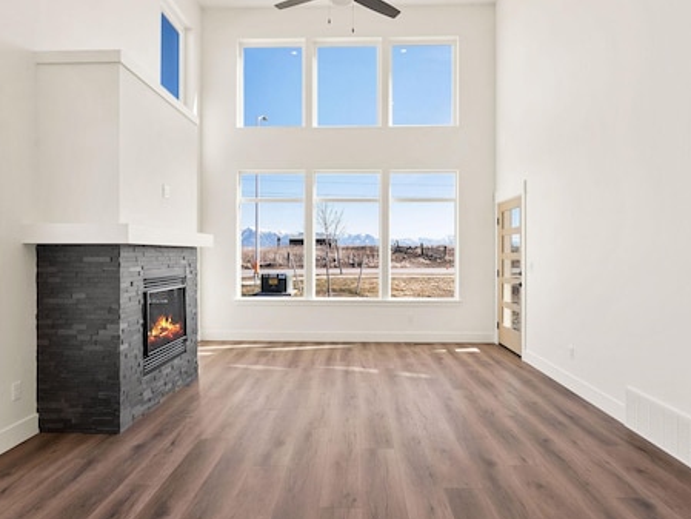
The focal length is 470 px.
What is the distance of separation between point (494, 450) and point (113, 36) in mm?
4764

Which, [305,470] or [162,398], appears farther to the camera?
[162,398]

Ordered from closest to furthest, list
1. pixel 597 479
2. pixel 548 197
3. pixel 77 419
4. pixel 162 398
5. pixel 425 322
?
pixel 597 479
pixel 77 419
pixel 162 398
pixel 548 197
pixel 425 322

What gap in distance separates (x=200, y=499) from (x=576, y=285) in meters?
3.60

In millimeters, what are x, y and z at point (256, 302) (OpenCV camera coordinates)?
(-1299, 624, 6901)

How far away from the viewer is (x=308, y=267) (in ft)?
23.2

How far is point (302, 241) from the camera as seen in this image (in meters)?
7.10

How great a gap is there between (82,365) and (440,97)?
5858mm

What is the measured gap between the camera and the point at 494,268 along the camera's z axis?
6.82m

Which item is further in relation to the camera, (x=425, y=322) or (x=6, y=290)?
(x=425, y=322)

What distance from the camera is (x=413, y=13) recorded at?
688 cm

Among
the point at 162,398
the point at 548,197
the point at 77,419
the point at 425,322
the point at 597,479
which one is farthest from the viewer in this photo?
the point at 425,322

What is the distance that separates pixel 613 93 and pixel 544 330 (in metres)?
2.50

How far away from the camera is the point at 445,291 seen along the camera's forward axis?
23.0 feet

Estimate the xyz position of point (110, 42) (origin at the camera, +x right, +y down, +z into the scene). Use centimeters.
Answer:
(-217, -200, 433)

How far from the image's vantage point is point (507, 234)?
6347 millimetres

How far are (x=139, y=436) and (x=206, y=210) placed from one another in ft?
13.8

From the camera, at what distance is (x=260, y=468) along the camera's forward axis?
2791mm

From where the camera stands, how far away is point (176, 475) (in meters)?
2.70

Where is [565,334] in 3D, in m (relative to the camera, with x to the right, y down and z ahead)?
(2.13, 0.73, 4.60)

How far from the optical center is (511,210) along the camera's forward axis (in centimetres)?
618

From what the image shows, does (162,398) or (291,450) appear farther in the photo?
(162,398)

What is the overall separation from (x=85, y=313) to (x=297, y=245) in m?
3.99
